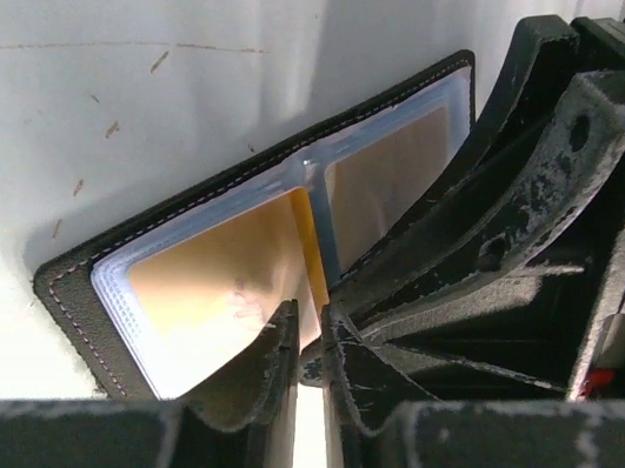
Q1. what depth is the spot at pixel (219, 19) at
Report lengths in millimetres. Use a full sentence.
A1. The estimated depth of the spot at pixel (219, 19) from the camera is 124 mm.

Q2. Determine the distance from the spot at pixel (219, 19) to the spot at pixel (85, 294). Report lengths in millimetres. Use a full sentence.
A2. Between the spot at pixel (219, 19) and the spot at pixel (85, 294), the distance is 75 mm.

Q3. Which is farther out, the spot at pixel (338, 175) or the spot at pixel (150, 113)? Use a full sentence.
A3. Comparing how far the spot at pixel (338, 175) and the spot at pixel (150, 113) are from the camera, the farther is the spot at pixel (338, 175).

